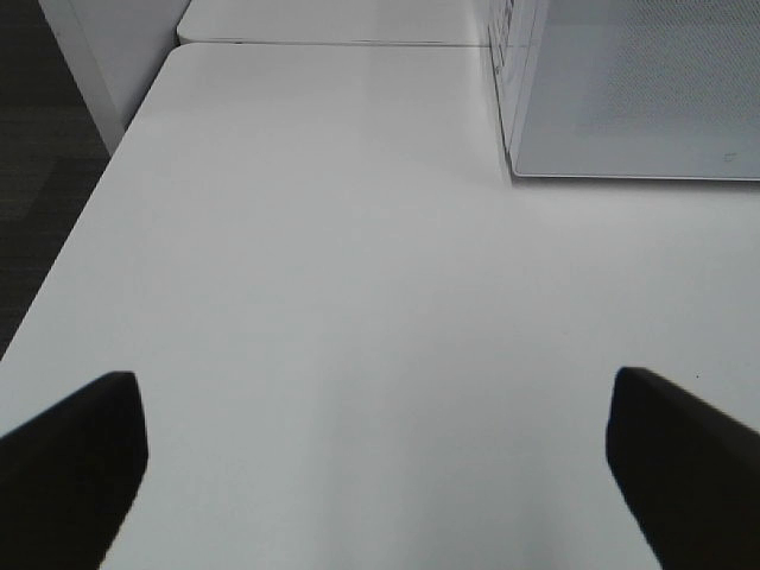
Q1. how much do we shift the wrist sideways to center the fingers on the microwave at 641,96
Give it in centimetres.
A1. Approximately 20.3 centimetres to the right.

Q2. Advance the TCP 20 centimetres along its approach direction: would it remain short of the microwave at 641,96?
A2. Yes.

